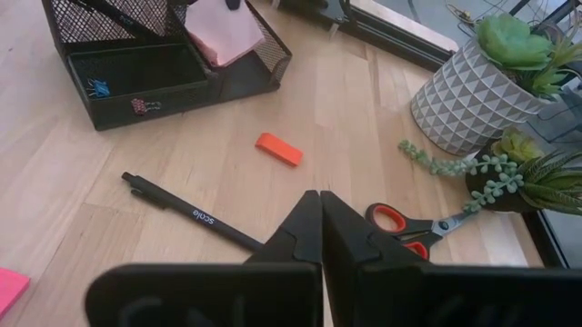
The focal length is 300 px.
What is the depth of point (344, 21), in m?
0.509
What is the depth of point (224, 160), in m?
0.286
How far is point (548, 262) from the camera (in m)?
0.379
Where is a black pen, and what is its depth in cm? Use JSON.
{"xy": [146, 190], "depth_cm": 23.4}
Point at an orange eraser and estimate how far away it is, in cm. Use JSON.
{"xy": [269, 143], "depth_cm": 31.1}
